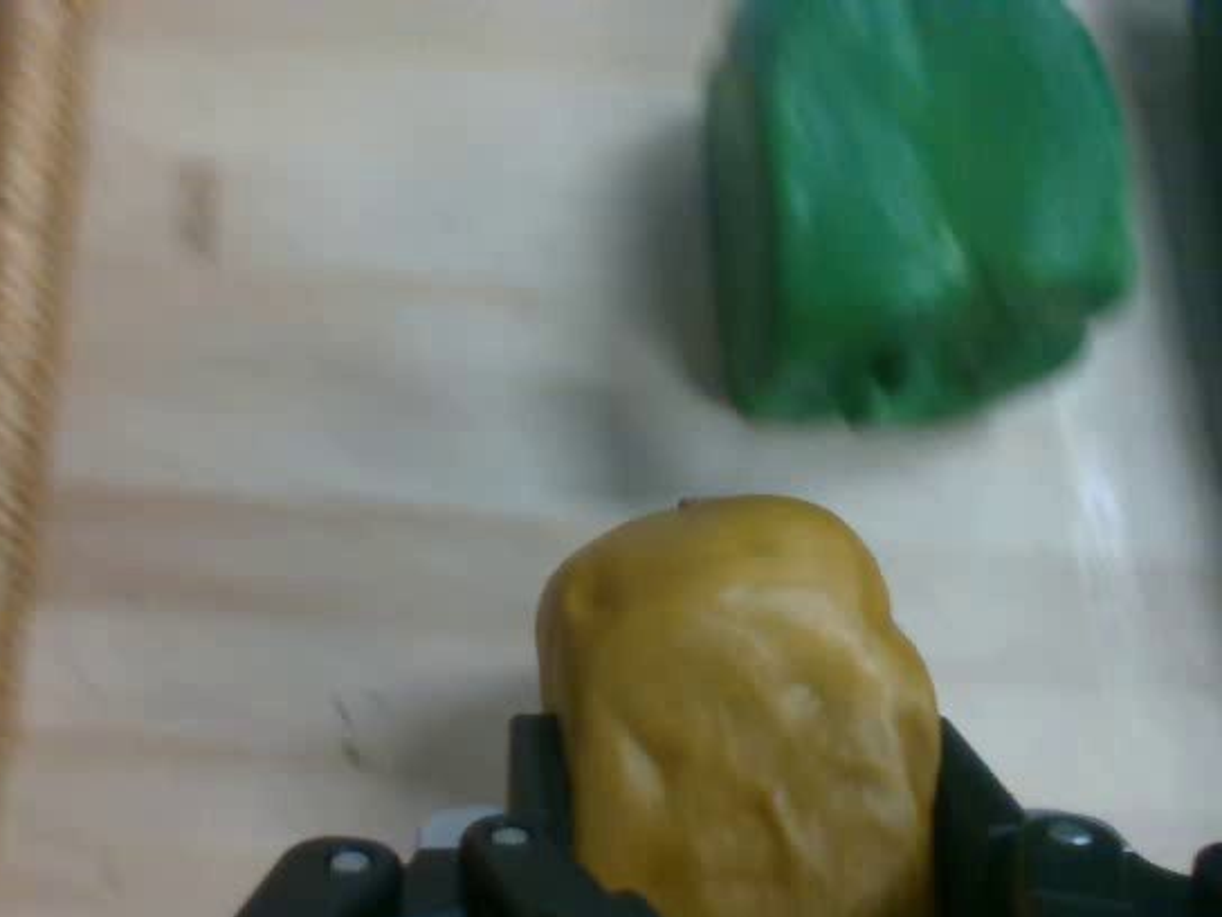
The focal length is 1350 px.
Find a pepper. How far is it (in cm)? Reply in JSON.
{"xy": [919, 214], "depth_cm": 21.8}
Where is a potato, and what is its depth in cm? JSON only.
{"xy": [737, 697], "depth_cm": 15.7}
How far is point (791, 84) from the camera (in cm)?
22.2
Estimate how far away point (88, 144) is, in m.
0.28
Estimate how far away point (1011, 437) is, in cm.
27.1
